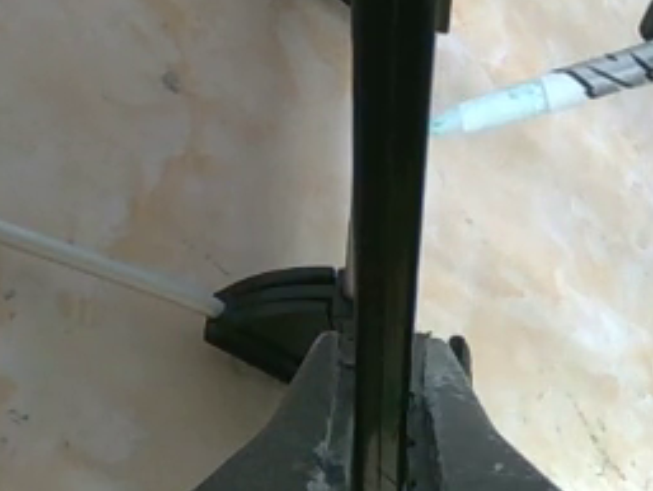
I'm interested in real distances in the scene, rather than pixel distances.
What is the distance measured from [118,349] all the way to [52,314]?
0.056 ft

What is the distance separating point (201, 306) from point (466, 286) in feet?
0.337

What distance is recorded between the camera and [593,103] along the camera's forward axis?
0.456 m

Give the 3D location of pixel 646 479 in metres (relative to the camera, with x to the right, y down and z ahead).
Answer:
(0.104, 0.075, 0.351)

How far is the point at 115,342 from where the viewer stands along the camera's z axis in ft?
0.836

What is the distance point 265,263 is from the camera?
29.6 centimetres

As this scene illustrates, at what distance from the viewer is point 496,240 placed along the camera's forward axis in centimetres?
36.7

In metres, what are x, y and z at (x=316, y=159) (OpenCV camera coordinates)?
(-0.002, -0.026, 0.330)

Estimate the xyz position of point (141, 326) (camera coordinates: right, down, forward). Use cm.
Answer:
(-4.3, 1.9, 26.2)

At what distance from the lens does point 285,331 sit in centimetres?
26.1

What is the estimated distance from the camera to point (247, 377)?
27.3cm

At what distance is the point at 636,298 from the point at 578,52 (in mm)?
125

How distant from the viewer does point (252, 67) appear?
13.09 inches

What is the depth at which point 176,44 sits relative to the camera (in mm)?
317

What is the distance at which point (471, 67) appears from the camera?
16.15 inches

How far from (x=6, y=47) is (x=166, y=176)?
0.051m

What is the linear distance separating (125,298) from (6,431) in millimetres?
47
